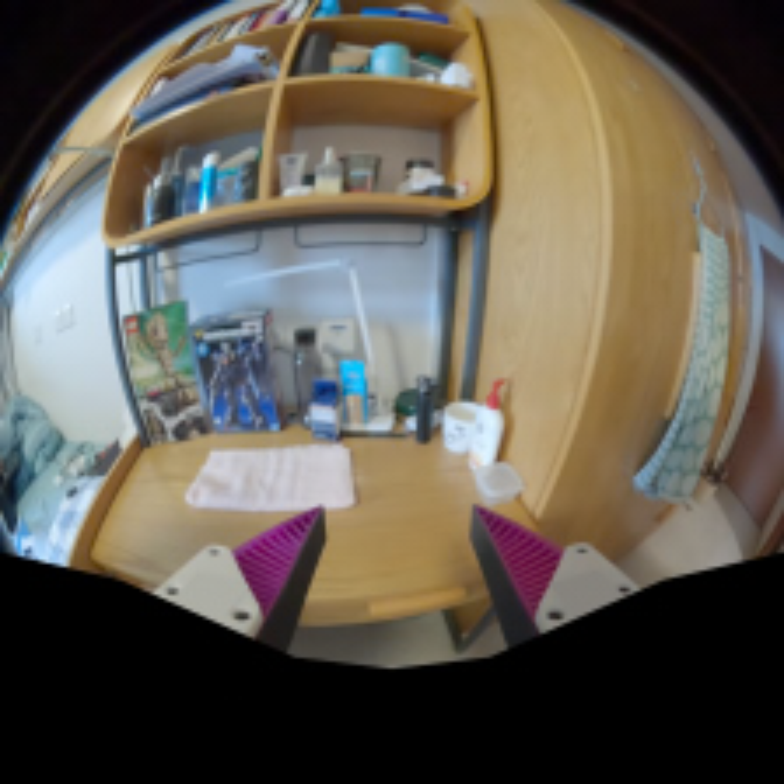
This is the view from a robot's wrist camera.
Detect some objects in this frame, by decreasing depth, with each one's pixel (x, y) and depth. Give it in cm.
- white desk lamp: [348, 267], 77.9 cm
- clear water bottle: [306, 362], 70.9 cm
- robot model box: [239, 390], 68.6 cm
- black bottle: [425, 390], 66.9 cm
- robot model box: [162, 365], 61.2 cm
- white towel: [309, 474], 60.4 cm
- white pump bottle: [488, 432], 58.1 cm
- clear plastic container: [362, 173], 56.7 cm
- clear plastic container: [498, 484], 54.6 cm
- blue spray bottle: [208, 194], 41.9 cm

